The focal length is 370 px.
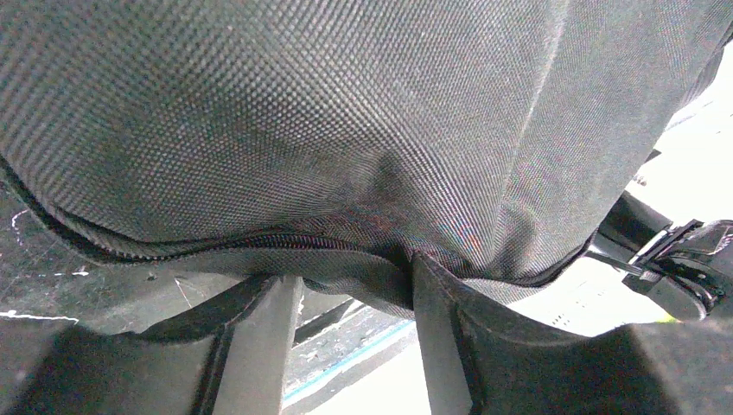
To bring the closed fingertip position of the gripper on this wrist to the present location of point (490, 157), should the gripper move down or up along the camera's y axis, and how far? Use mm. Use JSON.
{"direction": "up", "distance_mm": 38}

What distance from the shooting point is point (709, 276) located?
0.951ft

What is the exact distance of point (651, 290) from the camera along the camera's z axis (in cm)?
31.9

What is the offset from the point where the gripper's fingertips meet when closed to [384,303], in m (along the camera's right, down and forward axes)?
(0.012, 0.021, 0.006)

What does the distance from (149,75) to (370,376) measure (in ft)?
1.083

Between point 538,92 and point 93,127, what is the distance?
0.142m

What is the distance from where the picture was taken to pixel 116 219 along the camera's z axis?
9.8 cm

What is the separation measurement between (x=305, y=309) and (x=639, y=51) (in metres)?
0.202

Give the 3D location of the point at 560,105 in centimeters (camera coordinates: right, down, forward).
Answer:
(8.5, -4.5, 15.7)

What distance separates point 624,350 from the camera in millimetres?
35

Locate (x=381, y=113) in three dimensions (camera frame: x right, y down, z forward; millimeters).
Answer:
(6, -27, 105)

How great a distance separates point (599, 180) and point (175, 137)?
0.192 metres

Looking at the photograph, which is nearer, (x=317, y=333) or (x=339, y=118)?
(x=339, y=118)

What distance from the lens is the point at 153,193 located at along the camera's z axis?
0.096 m

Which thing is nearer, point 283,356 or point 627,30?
point 283,356

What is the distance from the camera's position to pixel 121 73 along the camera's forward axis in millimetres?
78

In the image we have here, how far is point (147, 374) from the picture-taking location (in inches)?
1.92

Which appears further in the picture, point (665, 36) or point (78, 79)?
point (665, 36)

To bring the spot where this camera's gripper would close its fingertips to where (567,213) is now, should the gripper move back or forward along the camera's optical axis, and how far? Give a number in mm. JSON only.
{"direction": "forward", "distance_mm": 33}

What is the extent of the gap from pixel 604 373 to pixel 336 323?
0.219 m

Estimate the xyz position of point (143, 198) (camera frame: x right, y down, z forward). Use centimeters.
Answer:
(-5.6, -0.3, 9.6)

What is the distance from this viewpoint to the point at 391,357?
0.345 meters

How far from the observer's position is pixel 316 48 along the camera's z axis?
8.7cm

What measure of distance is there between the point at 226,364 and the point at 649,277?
14.56 inches

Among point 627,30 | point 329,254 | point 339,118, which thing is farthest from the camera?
point 627,30

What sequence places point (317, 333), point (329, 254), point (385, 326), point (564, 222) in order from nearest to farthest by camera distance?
point (329, 254) < point (564, 222) < point (317, 333) < point (385, 326)

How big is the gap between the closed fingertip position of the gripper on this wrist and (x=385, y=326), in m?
0.164
